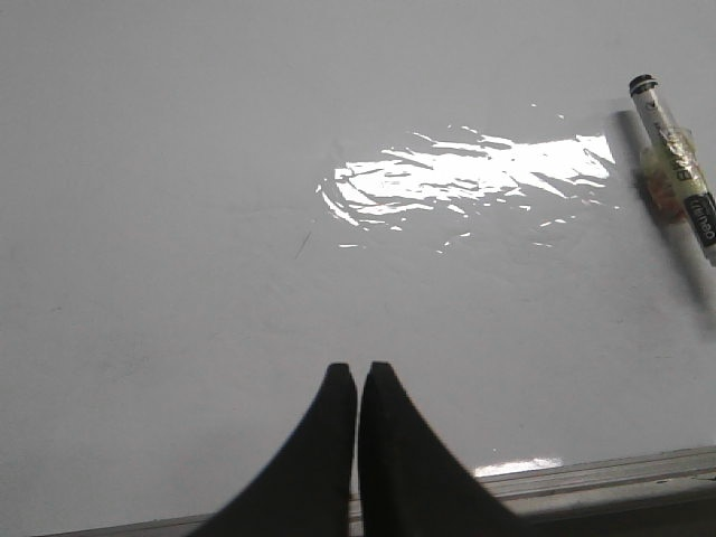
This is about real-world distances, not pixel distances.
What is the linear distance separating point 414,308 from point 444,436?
64mm

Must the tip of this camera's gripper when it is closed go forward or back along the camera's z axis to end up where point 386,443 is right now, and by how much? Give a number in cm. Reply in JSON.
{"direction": "back", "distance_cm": 3.5}

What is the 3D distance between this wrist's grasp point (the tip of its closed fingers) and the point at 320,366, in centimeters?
16.2

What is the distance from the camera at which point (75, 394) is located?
10.57 inches

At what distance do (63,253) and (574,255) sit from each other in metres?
0.273

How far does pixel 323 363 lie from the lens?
0.905 ft

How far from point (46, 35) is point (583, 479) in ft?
1.299

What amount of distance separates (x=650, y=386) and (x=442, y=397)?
0.103 metres

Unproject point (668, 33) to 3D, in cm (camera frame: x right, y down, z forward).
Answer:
(20.0, -13.8, 35.9)

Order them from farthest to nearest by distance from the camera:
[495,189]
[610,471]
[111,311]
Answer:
[495,189], [111,311], [610,471]

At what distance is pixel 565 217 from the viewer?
12.20 inches

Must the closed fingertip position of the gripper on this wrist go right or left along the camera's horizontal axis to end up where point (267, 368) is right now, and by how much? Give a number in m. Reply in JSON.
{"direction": "left", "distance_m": 0.045}

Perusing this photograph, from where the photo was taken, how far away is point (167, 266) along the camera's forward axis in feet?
0.957

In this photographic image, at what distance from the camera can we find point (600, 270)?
298 mm

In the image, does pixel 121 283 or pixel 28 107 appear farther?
pixel 28 107

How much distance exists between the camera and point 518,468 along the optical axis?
0.855 ft

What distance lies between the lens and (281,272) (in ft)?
0.960

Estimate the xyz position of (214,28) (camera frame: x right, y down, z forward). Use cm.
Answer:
(-9.3, -13.9, 35.6)

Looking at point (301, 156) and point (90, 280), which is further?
point (301, 156)

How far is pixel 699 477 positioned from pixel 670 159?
160mm

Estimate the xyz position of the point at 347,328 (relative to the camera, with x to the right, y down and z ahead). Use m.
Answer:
(-0.006, 0.042, 0.283)

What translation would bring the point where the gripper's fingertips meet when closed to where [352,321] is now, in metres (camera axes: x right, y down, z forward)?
(-0.003, 0.006, 0.168)

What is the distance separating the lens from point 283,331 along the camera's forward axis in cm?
28.1

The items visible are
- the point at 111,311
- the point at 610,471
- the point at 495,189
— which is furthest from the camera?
the point at 495,189

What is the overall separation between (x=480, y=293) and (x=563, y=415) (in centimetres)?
7.0

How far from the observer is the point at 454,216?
309 mm

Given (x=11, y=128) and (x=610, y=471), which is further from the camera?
(x=11, y=128)
